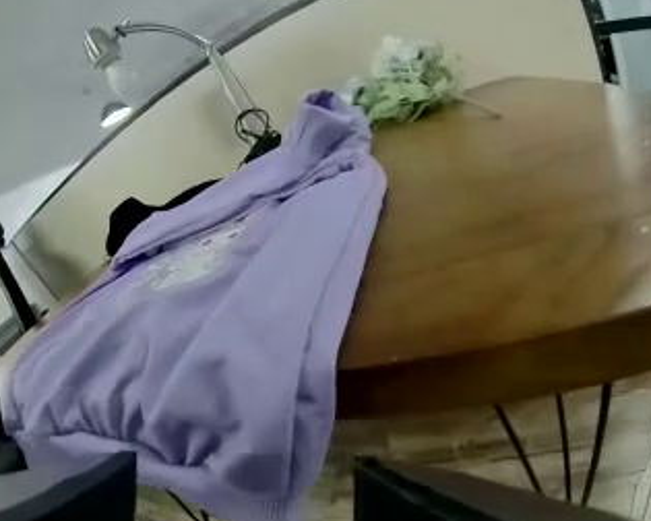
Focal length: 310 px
**Question:** Which is at less depth: the spot at [118, 48] or the spot at [176, 201]?
**Answer:** the spot at [118, 48]

**Question:** What distance is the spot at [54, 296] from the camera at?
**Answer:** 97.5 cm

**Question:** how far behind the spot at [426, 67], depth-wise, is the spot at [418, 447]?
**Answer:** 27.6 cm

**Question:** What's the camera depth reading for the spot at [139, 205]?
**Answer:** 59.5 cm

**Question:** Please report the distance between the lens and the spot at [23, 253].
**Answer:** 88.8 cm

**Question:** I'm wondering how far the spot at [54, 296] is from the spot at [418, 447].
**Answer:** 143.2 cm

